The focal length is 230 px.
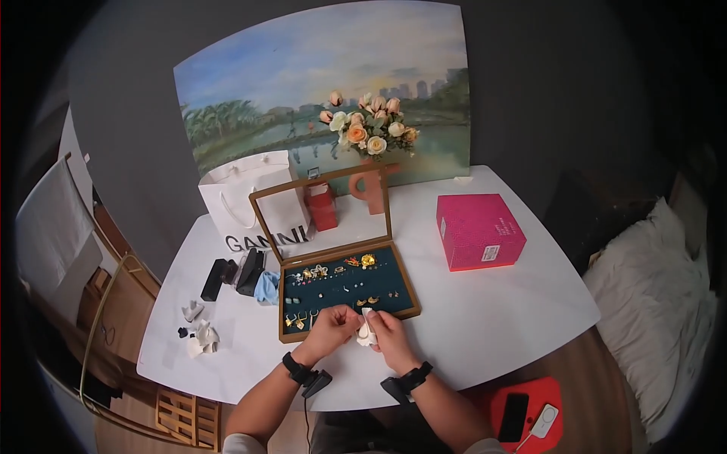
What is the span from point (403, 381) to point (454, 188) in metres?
0.770

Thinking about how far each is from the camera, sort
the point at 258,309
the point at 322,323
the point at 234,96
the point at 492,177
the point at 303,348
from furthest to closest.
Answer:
1. the point at 492,177
2. the point at 234,96
3. the point at 258,309
4. the point at 322,323
5. the point at 303,348

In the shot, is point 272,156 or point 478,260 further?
point 272,156

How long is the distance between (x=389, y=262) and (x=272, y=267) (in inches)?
14.40

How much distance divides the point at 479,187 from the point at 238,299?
0.988m

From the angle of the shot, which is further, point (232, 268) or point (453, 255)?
point (232, 268)

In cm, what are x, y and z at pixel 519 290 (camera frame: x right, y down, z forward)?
(42.3, 15.1, 55.9)

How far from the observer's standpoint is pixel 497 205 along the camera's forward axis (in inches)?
25.64

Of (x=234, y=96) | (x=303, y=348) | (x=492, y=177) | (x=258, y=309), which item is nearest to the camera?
(x=303, y=348)

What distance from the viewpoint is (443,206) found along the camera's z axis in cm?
69.1

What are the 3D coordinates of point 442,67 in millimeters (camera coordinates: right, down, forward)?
(277, -672, 701)

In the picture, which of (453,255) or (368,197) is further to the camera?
(368,197)

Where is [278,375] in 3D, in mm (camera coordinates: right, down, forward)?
(-170, 251, 345)

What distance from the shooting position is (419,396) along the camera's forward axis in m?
0.371

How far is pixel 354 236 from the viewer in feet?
2.563

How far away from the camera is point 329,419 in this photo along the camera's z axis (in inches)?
21.24

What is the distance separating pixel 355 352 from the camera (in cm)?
49.8

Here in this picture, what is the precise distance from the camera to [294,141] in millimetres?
816

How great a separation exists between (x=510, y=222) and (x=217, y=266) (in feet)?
3.229

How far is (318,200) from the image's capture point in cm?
79.1

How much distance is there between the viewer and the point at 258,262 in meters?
0.702

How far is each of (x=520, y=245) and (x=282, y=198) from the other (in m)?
0.687

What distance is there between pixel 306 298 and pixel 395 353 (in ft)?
0.968
